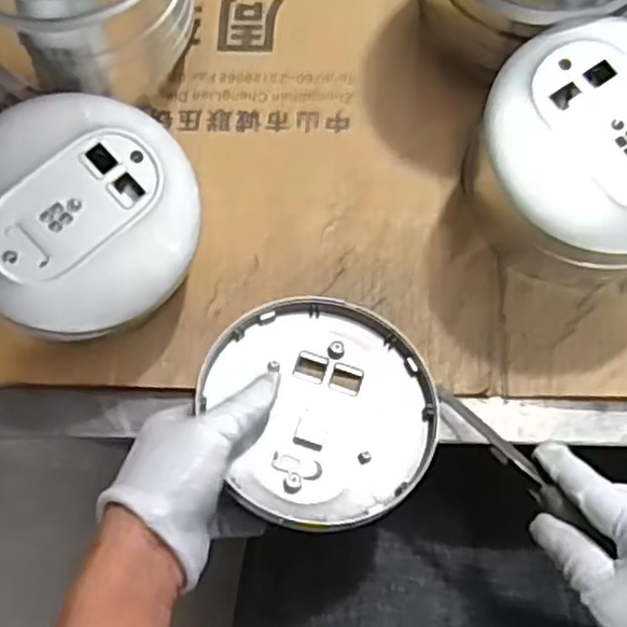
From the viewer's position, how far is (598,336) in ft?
1.488

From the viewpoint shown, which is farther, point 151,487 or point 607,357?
point 607,357

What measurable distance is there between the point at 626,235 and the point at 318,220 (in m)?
0.186

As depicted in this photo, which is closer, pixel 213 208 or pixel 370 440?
pixel 370 440

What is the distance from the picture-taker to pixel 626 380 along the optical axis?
447 mm

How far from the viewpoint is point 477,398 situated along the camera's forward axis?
461 millimetres

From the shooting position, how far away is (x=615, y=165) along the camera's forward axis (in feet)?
1.269

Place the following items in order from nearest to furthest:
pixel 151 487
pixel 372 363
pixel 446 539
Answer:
pixel 151 487
pixel 372 363
pixel 446 539

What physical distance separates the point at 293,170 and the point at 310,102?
0.049m

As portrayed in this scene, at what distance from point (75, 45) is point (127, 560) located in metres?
0.283

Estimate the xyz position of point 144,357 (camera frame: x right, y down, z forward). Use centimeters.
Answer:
(-10.2, 2.6, 46.5)

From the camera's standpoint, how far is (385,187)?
48.9cm

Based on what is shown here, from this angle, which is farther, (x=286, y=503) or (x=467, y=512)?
(x=467, y=512)

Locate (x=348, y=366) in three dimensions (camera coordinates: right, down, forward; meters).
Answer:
(0.021, 0.031, 0.459)

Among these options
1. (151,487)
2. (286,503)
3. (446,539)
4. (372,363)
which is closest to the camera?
(151,487)

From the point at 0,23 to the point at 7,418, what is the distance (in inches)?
9.19

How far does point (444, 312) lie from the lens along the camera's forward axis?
0.468m

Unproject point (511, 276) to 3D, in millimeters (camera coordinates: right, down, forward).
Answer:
(122, -23, 469)

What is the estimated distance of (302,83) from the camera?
50.6cm

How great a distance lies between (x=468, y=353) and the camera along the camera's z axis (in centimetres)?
46.2

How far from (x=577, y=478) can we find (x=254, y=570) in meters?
0.231

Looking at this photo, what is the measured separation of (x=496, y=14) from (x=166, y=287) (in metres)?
0.249

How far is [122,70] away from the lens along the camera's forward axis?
1.533ft
